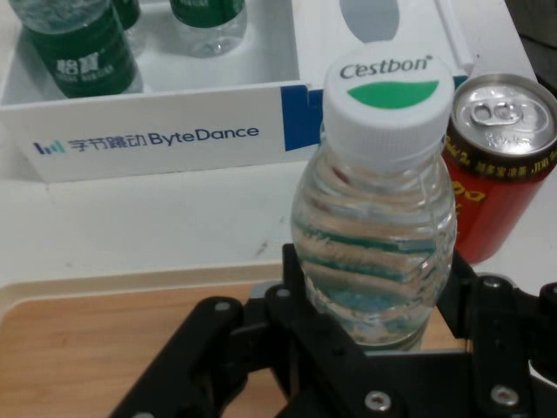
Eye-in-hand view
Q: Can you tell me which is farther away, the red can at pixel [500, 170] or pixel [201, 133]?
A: pixel [201, 133]
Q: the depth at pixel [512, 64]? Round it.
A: 43 centimetres
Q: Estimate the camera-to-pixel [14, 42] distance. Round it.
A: 36 centimetres
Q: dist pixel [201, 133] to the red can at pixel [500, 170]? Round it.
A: 19 centimetres
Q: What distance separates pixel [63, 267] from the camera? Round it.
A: 35 centimetres
